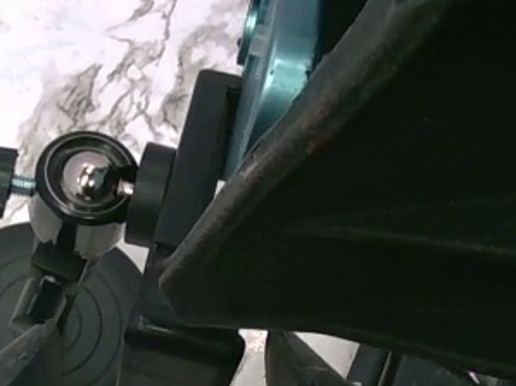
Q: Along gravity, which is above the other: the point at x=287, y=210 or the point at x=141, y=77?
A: point at x=287, y=210
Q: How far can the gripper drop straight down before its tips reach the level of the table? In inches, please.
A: 7.5
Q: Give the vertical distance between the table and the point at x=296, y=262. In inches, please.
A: 9.5
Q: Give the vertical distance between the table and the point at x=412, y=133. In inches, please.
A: 10.7
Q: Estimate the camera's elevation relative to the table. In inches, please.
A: 13.1
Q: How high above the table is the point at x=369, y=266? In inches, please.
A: 9.8
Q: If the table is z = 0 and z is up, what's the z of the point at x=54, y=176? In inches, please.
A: 7.0
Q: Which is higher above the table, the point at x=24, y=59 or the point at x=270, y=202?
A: point at x=270, y=202
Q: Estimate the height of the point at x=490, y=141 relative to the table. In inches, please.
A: 10.8
